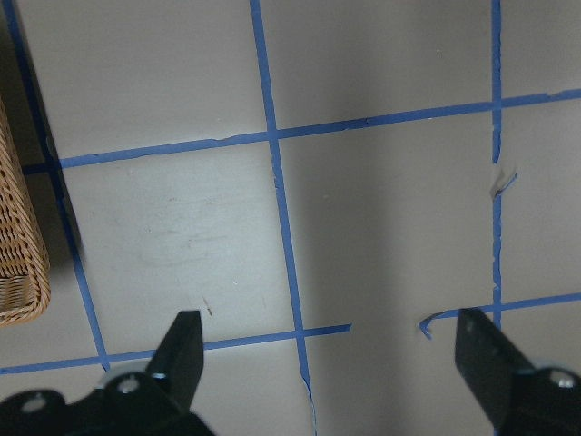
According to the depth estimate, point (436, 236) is 47.9 cm from the camera.
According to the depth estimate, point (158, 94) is 43.1 cm from the camera.
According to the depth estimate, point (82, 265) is 47.6 cm from the camera.
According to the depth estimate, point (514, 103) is 44.3 cm from the camera.
